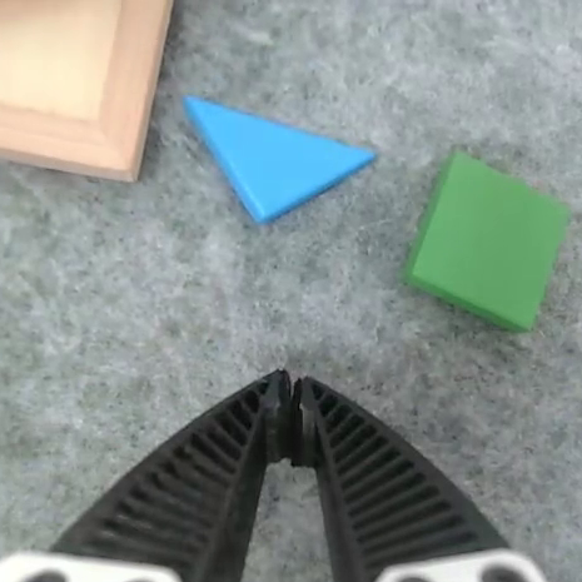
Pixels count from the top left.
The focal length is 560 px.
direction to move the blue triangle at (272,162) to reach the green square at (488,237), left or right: right
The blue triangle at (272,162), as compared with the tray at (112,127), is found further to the right in the image.
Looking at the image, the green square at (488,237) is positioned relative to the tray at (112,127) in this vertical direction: down.
